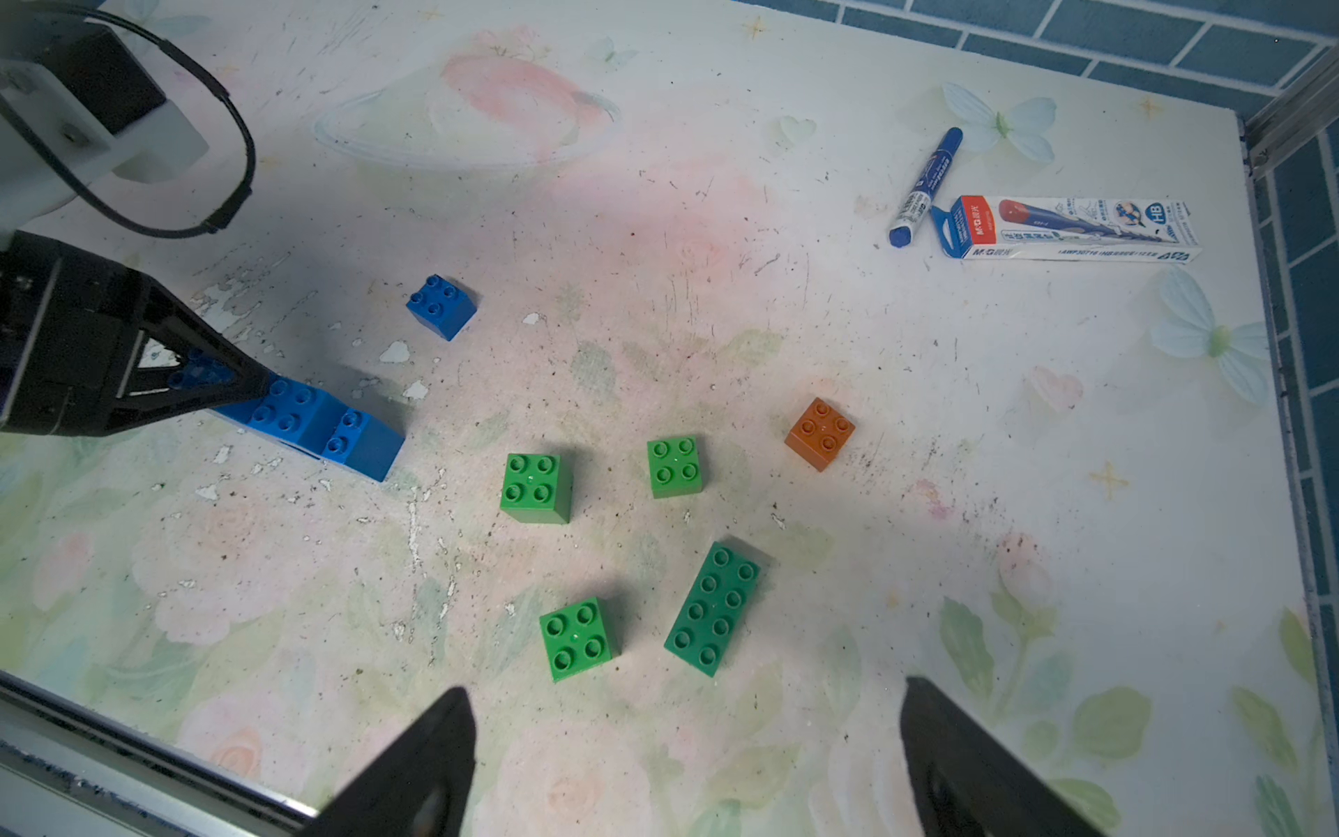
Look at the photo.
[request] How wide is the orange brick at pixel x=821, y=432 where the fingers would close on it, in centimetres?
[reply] Roughly 3.1 cm
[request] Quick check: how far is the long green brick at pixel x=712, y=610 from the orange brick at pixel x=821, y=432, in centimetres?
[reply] Roughly 12.5 cm
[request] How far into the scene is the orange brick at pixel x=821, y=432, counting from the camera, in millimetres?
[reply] Roughly 303 mm
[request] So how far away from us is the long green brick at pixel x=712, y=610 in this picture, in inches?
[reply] Roughly 10.5 in
